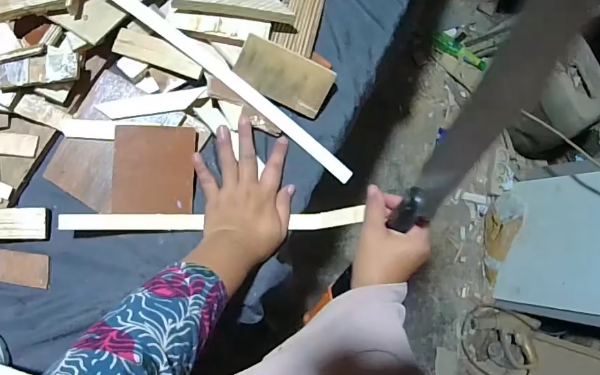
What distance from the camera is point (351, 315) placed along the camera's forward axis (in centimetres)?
36.0

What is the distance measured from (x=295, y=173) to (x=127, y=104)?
0.20 m

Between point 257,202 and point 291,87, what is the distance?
0.14 metres

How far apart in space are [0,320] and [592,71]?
57.71 inches

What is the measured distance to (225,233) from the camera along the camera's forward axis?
1.349ft

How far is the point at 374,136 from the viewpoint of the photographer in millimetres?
1291

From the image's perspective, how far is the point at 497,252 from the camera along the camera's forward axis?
120.7 cm

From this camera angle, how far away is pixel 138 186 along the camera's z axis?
43.1 cm

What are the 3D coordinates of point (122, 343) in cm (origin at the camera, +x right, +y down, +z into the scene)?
(-11.2, 10.0, 24.2)

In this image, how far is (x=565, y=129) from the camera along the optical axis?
3.285 ft

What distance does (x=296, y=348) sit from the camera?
365 millimetres

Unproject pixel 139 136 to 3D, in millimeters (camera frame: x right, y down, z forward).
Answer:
(-170, -57, 429)

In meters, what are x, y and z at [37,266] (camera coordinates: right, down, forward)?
(-0.303, 0.088, 0.418)

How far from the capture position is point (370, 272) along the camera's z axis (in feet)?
1.22

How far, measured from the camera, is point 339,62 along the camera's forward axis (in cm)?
50.7
